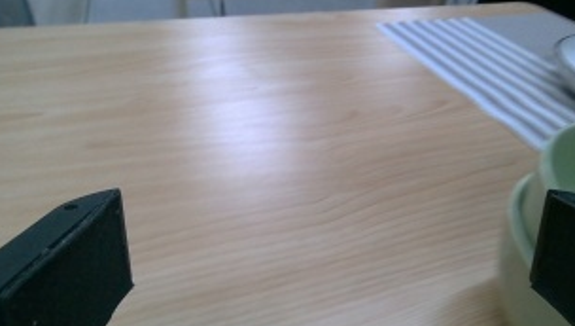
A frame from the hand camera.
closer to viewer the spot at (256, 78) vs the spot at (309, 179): the spot at (309, 179)
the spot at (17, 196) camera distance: 256 mm
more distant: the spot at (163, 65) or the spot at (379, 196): the spot at (163, 65)
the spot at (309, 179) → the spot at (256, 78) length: 151 mm
